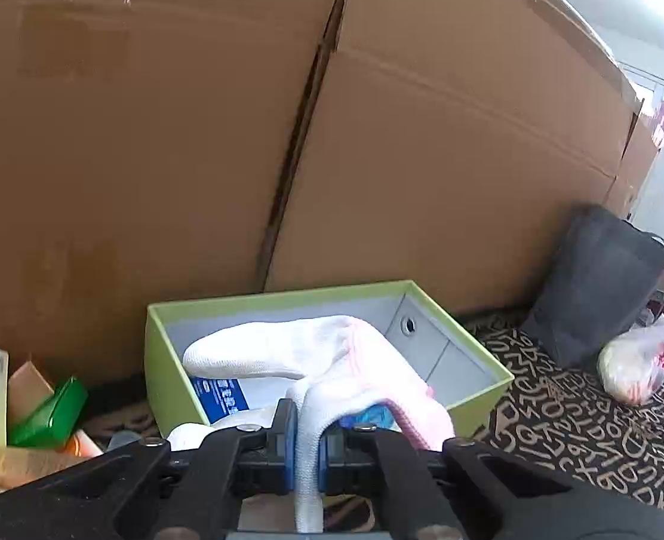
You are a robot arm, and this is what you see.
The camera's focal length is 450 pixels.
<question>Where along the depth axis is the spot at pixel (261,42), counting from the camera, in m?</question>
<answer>0.262 m</answer>
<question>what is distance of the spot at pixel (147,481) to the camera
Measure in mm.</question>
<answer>73 mm</answer>
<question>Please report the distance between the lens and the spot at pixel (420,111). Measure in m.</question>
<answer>0.364 m</answer>
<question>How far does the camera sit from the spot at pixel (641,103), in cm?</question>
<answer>64.3 cm</answer>
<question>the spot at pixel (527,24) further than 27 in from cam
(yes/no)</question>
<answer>No</answer>
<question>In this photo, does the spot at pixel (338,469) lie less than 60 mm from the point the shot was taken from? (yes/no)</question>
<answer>No</answer>
